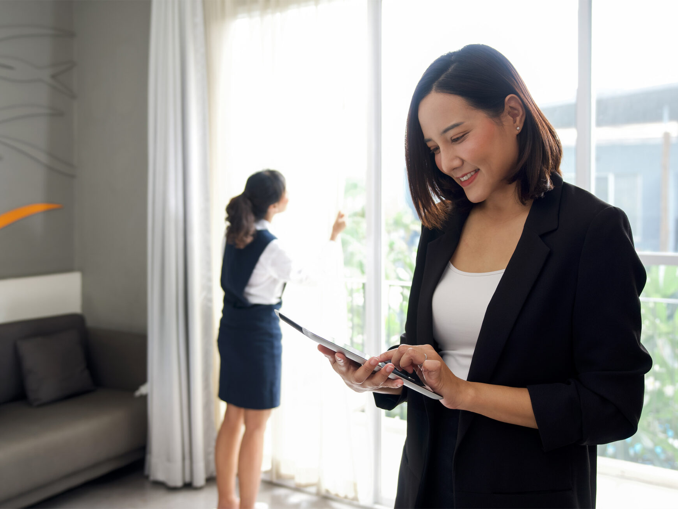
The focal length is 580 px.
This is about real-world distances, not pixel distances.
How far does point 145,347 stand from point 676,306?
296 centimetres

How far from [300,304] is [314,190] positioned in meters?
0.61

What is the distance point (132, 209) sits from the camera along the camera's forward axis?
3.77m

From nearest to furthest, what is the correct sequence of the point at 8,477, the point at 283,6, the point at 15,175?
the point at 8,477
the point at 283,6
the point at 15,175

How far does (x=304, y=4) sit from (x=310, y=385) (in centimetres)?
199

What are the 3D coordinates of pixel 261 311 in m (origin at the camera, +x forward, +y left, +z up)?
(2.75, 0.37, -0.28)

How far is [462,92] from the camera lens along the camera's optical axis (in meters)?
1.13

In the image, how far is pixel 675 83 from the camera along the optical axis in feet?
9.67

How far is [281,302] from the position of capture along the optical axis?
2.86 metres

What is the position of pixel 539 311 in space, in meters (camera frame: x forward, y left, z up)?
(1.03, -0.35, -0.10)

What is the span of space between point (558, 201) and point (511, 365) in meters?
0.32

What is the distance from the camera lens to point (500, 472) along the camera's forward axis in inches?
42.2

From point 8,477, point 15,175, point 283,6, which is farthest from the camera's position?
point 15,175

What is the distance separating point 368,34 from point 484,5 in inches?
21.6

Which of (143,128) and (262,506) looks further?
(143,128)

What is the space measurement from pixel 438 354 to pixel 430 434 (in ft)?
0.53

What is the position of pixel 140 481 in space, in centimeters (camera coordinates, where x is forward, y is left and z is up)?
(324, 114, -130)

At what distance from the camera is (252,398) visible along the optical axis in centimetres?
274

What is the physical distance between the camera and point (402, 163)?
2.99 m

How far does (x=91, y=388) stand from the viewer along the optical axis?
341 centimetres

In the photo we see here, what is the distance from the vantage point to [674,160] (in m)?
3.05

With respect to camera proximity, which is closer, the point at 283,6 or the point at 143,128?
the point at 283,6

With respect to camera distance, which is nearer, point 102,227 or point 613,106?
point 613,106
